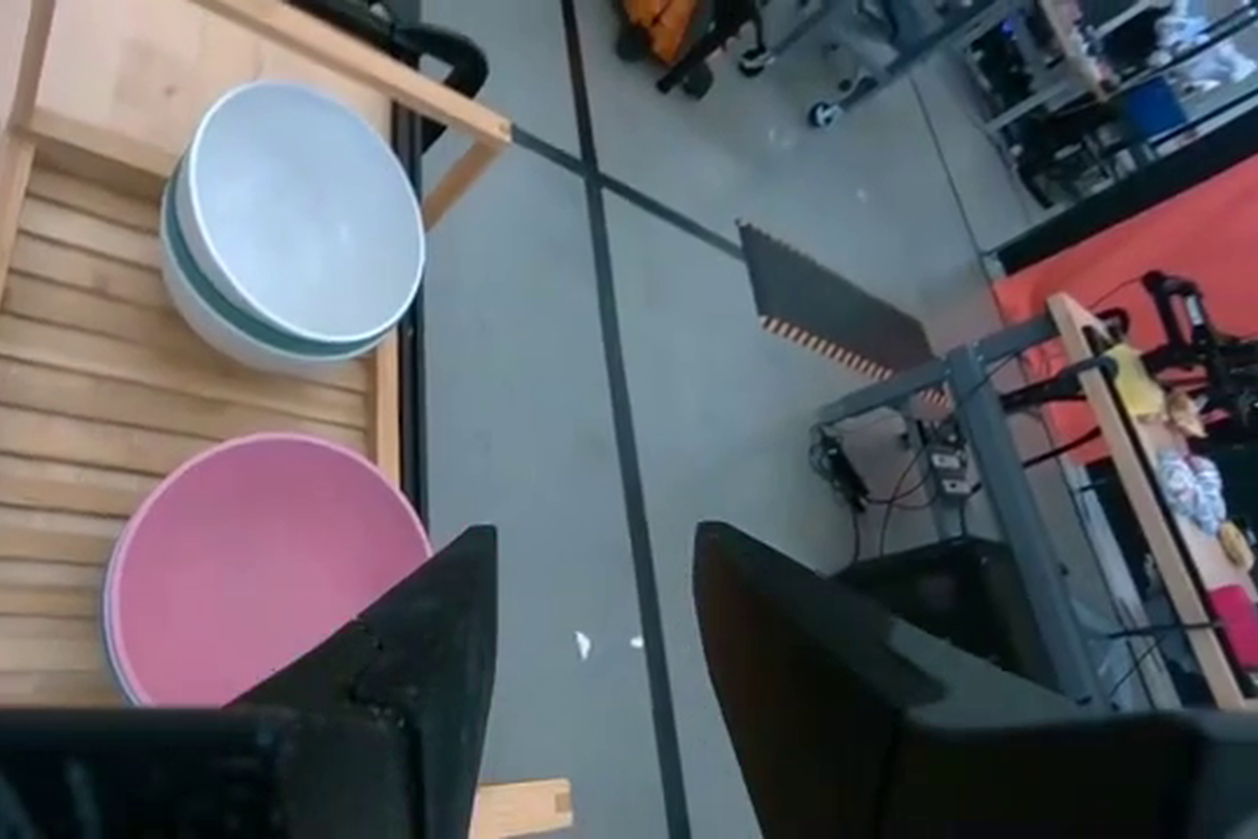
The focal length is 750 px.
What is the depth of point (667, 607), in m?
1.86
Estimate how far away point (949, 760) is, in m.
0.05
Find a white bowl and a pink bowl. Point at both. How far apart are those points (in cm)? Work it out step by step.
White bowl: pixel (297, 210), depth ≈ 44.2 cm
Pink bowl: pixel (271, 539), depth ≈ 37.2 cm
Difference across the image ≈ 18.3 cm
Depth difference = 44.2 - 37.2 = 7.0 cm
Straight-line distance = √(difference across the image² + depth difference²) = √(18.3² + 7.0²) = 19.6 cm
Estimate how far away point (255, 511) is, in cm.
36.9
